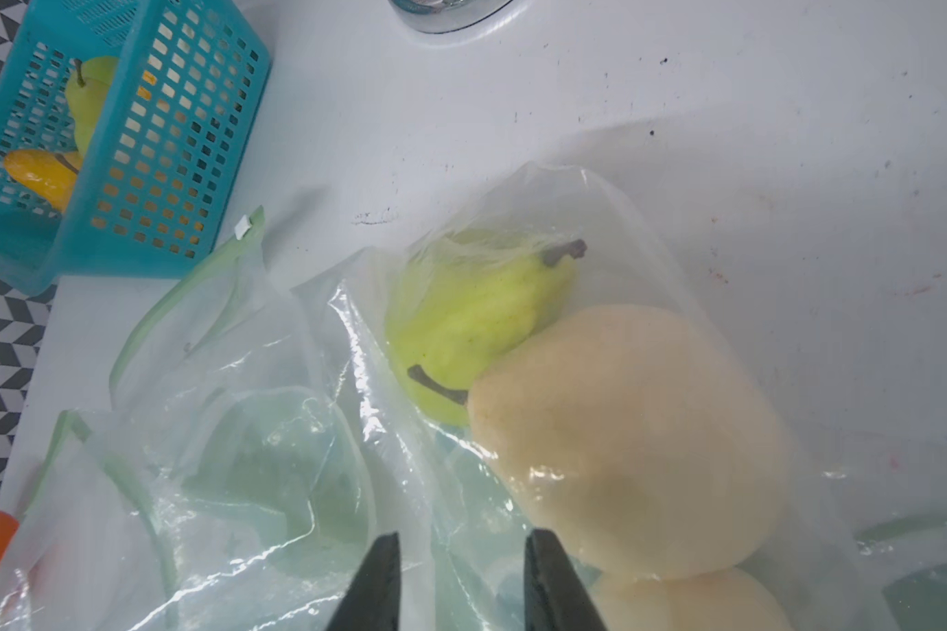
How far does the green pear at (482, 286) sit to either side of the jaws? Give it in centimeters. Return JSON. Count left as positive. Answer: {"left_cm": -1.4}
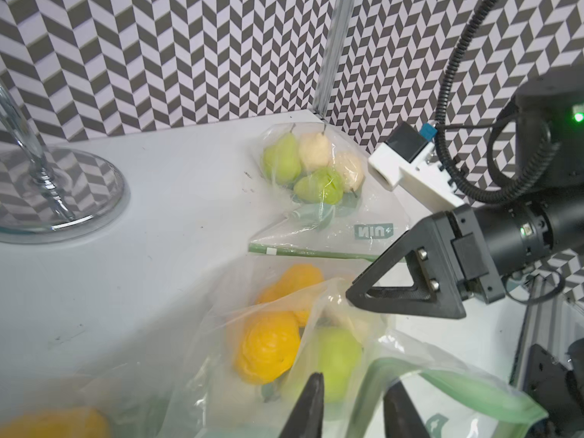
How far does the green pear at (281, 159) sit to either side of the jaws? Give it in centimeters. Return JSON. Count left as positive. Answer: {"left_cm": 8.4}
